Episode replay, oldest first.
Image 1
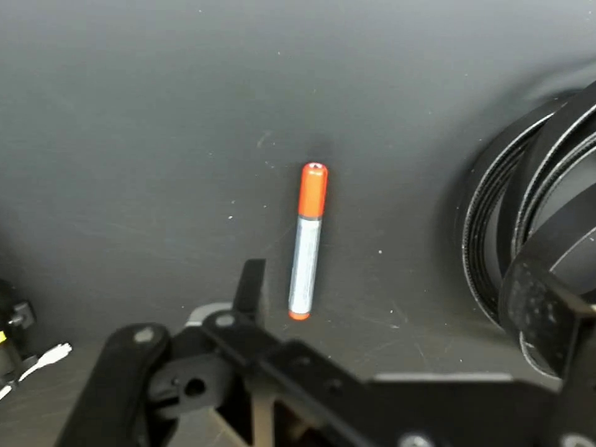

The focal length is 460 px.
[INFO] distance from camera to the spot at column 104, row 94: 31.5 centimetres
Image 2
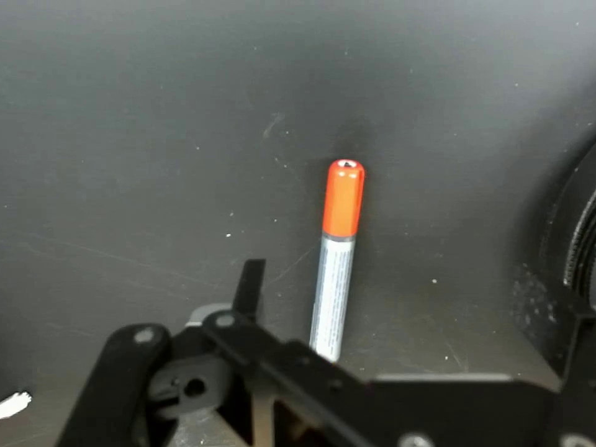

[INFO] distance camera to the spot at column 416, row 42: 20.7 centimetres
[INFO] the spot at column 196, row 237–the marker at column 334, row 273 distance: 8.0 centimetres
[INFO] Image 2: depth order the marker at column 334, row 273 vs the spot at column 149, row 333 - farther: the marker at column 334, row 273
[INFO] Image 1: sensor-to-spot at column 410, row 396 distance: 9.1 centimetres
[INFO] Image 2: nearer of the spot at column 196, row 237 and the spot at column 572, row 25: the spot at column 572, row 25
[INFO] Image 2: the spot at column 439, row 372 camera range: 29.3 centimetres
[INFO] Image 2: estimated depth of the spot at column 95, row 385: 9.2 centimetres
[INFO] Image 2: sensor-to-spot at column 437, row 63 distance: 21.0 centimetres
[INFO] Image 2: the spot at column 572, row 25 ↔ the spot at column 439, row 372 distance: 20.8 centimetres
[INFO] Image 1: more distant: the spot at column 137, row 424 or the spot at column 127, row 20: the spot at column 127, row 20
